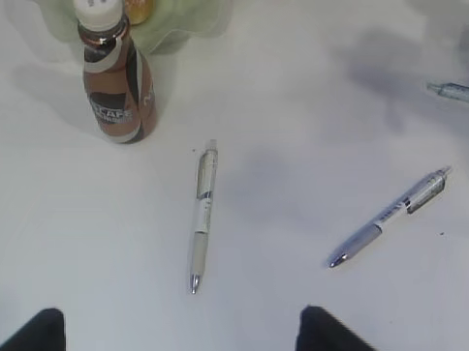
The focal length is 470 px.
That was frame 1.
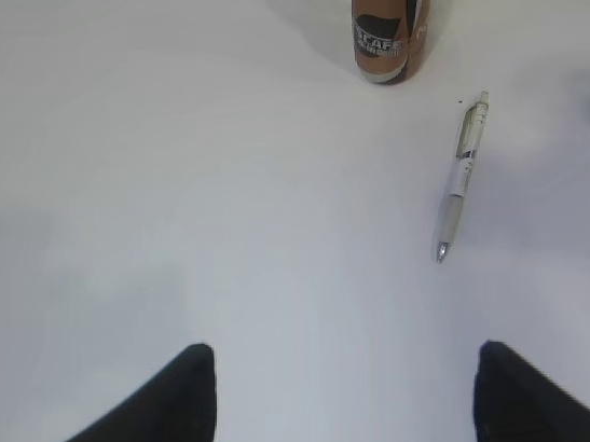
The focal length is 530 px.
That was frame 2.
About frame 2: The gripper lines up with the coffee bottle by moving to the right.
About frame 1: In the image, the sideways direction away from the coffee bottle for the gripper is right.
